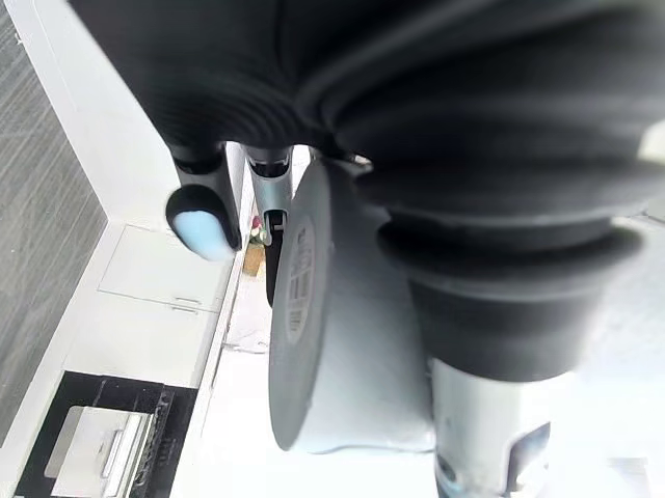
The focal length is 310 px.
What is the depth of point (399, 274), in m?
0.074
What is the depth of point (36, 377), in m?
1.390
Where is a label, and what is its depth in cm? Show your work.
Position in the image: (301, 261)
Opposite edges: (297, 342), (304, 218)
Span in the image = sqrt((304 - 297)^2 + (342 - 218)^2) = 124 px
True span ≈ 3.7 cm
Distance from the camera = focal length * true span / span in the image = 310 * 3.7 / 124 = 9.2 cm
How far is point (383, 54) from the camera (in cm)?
5.0
